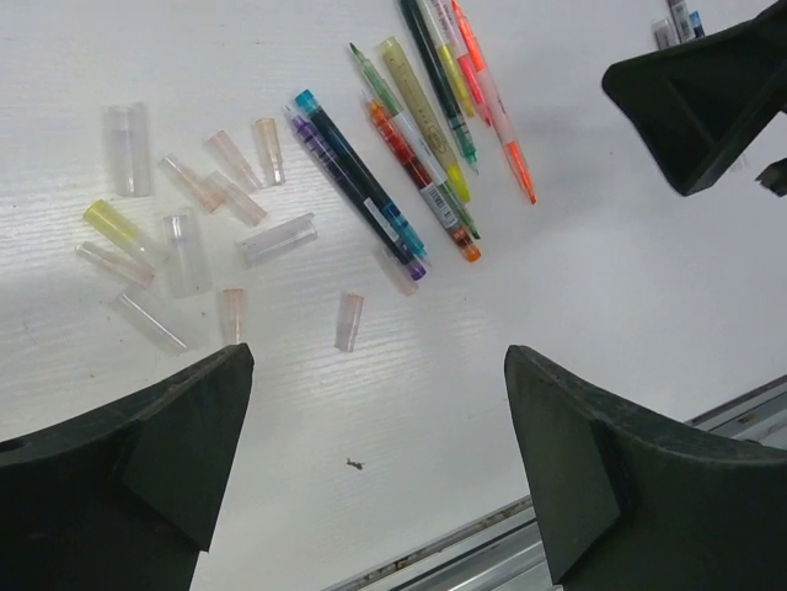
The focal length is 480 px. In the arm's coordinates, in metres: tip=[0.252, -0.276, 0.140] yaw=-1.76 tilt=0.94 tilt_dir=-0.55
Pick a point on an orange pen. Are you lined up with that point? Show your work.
Orange pen: pixel (507, 136)
Spot straight below the gripper: (286, 325)
Gap right in the image ≈ 0.144 m
Gap up in the image ≈ 0.117 m
Image right, in the arm's axes = (cos(yaw), sin(yaw)) = (cos(-1.76), sin(-1.76)) = (-0.188, -0.982)
Image up, in the arm's axes = (-sin(yaw), cos(yaw)) = (0.982, -0.188)
Move = gap right · image right + gap up · image up = 0.144 · (-0.188, -0.982) + 0.117 · (0.982, -0.188) = (0.088, -0.163) m
Target = tip + move = (0.252, -0.276) + (0.088, -0.163) = (0.340, -0.439) m
Distance to move = √(0.088² + (-0.163)²) = 0.185 m
Lined up (within 0.02 m)? 0.185 ≥ 0.02, so no
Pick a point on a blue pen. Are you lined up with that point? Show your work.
Blue pen: pixel (351, 160)
Spot straight below the gripper: (286, 325)
Gap right in the image ≈ 0.036 m
Gap up in the image ≈ 0.090 m
Image right, in the arm's axes = (cos(yaw), sin(yaw)) = (cos(-1.76), sin(-1.76)) = (-0.188, -0.982)
Image up, in the arm's axes = (-sin(yaw), cos(yaw)) = (0.982, -0.188)
Move = gap right · image right + gap up · image up = 0.036 · (-0.188, -0.982) + 0.090 · (0.982, -0.188) = (0.082, -0.052) m
Target = tip + move = (0.252, -0.276) + (0.082, -0.052) = (0.334, -0.328) m
Distance to move = √(0.082² + (-0.052)²) = 0.097 m
Lined up (within 0.02 m)? 0.097 ≥ 0.02, so no
